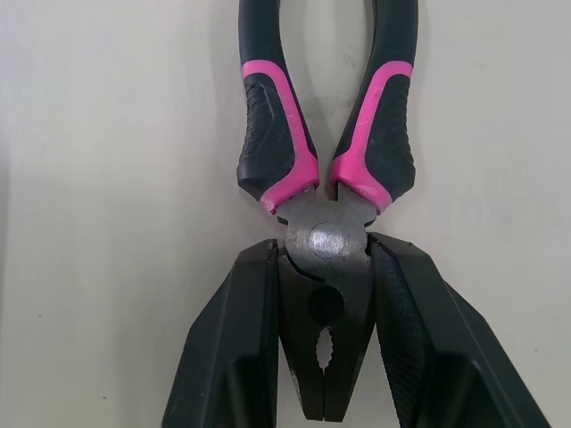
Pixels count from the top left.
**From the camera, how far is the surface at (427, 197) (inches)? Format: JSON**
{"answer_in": 4.3}

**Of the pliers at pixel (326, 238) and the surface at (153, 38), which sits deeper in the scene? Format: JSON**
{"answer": "surface at (153, 38)"}

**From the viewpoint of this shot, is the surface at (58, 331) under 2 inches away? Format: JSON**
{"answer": false}

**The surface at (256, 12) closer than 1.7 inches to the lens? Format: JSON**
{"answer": false}

